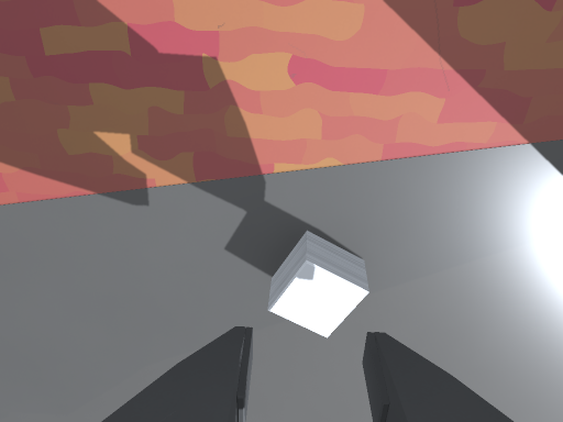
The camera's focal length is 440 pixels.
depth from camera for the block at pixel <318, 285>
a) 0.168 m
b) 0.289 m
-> a) 0.168 m
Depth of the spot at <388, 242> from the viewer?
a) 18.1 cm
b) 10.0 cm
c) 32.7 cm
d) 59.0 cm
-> a) 18.1 cm
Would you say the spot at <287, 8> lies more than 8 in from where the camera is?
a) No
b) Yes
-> a) No
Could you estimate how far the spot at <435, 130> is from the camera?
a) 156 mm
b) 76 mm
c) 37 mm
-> a) 156 mm
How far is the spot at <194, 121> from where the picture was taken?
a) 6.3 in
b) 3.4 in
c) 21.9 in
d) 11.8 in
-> a) 6.3 in
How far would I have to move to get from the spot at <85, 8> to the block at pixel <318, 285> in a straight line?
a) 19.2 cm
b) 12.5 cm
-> b) 12.5 cm
